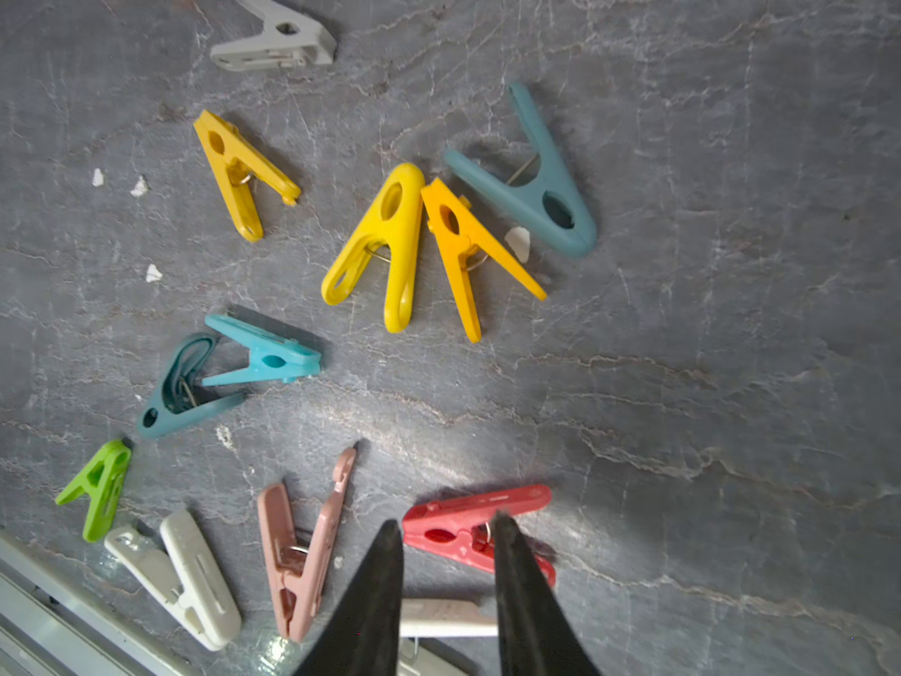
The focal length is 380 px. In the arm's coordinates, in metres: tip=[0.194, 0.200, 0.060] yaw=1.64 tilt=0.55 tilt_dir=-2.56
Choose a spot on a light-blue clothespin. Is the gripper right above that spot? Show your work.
Light-blue clothespin: pixel (547, 207)
Spot straight below the gripper: (482, 473)
Gap right in the picture ~ 0.024 m
Gap up in the picture ~ 0.089 m
Picture right, in the arm's axes = (cos(yaw), sin(yaw)) = (cos(1.64), sin(1.64)) = (-0.069, 0.998)
Picture up, in the arm's axes = (-sin(yaw), cos(yaw)) = (-0.998, -0.069)
Move = gap right * picture right + gap up * picture up = 0.024 * (-0.069, 0.998) + 0.089 * (-0.998, -0.069) = (-0.090, 0.018) m
New position = tip + move = (0.194, 0.200) + (-0.090, 0.018) = (0.104, 0.218) m
Length of the move = sqrt((-0.090)**2 + 0.018**2) = 0.092 m
Lined up (within 0.02 m)? 0.092 >= 0.02, so no
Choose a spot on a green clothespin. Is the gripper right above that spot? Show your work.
Green clothespin: pixel (101, 480)
Spot straight below the gripper: (482, 473)
Gap right in the picture ~ -0.190 m
Gap up in the picture ~ -0.021 m
Picture right, in the arm's axes = (cos(yaw), sin(yaw)) = (cos(1.64), sin(1.64)) = (-0.069, 0.998)
Picture up, in the arm's axes = (-sin(yaw), cos(yaw)) = (-0.998, -0.069)
Move = gap right * picture right + gap up * picture up = -0.190 * (-0.069, 0.998) + (-0.021) * (-0.998, -0.069) = (0.034, -0.188) m
New position = tip + move = (0.194, 0.200) + (0.034, -0.188) = (0.228, 0.012) m
Length of the move = sqrt(0.034**2 + (-0.188)**2) = 0.191 m
Lined up (within 0.02 m)? 0.191 >= 0.02, so no
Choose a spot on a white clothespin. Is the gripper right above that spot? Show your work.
White clothespin: pixel (179, 578)
Spot straight below the gripper: (482, 473)
Gap right in the picture ~ -0.148 m
Gap up in the picture ~ -0.063 m
Picture right, in the arm's axes = (cos(yaw), sin(yaw)) = (cos(1.64), sin(1.64)) = (-0.069, 0.998)
Picture up, in the arm's axes = (-sin(yaw), cos(yaw)) = (-0.998, -0.069)
Move = gap right * picture right + gap up * picture up = -0.148 * (-0.069, 0.998) + (-0.063) * (-0.998, -0.069) = (0.073, -0.143) m
New position = tip + move = (0.194, 0.200) + (0.073, -0.143) = (0.267, 0.057) m
Length of the move = sqrt(0.073**2 + (-0.143)**2) = 0.161 m
Lined up (within 0.02 m)? 0.161 >= 0.02, so no
